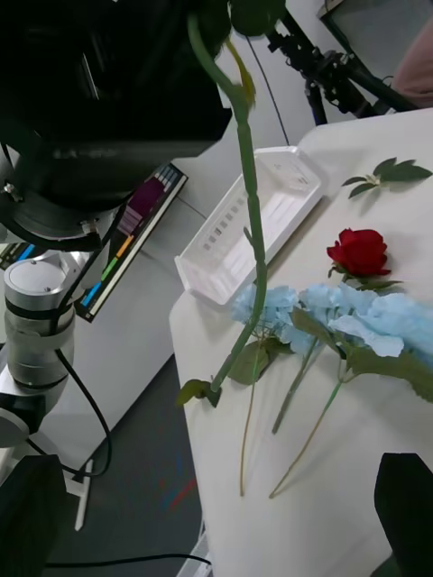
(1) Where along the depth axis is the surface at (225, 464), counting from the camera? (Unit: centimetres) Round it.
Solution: The depth is 53 centimetres.
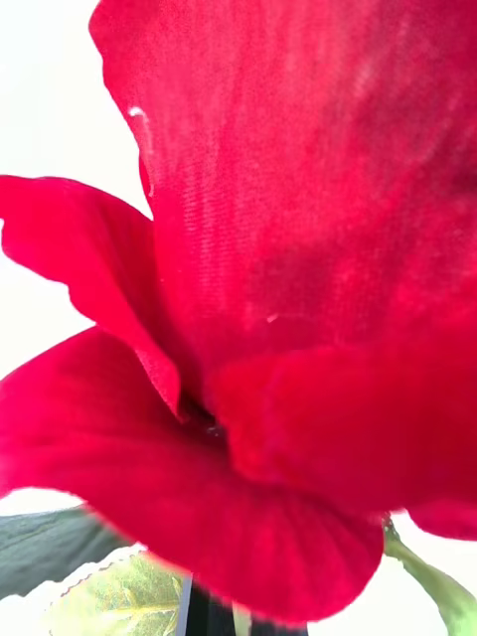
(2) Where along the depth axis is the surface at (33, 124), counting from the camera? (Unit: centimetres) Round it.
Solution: The depth is 22 centimetres.
